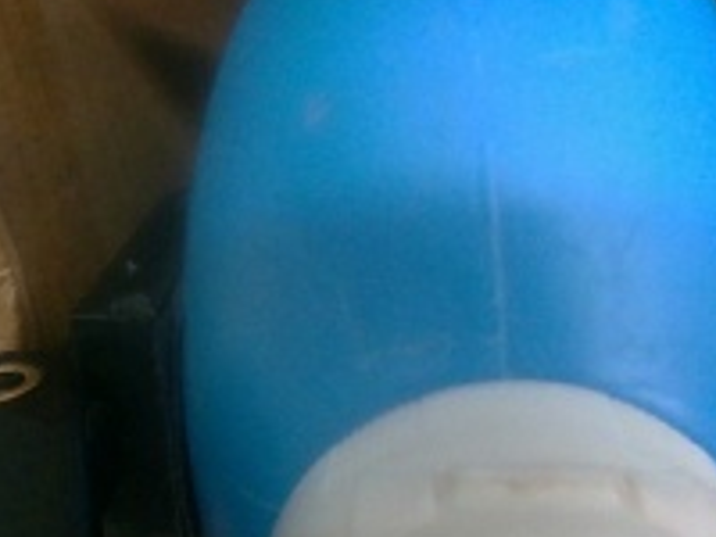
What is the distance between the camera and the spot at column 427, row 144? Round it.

Somewhere near 7 cm.

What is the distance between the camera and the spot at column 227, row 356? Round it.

Somewhere near 7 cm.

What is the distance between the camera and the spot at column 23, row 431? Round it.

Somewhere near 7 cm.

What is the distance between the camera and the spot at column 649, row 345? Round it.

Somewhere near 7 cm.

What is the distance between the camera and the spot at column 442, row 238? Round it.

Somewhere near 7 cm.

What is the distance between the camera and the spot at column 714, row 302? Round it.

Somewhere near 7 cm.

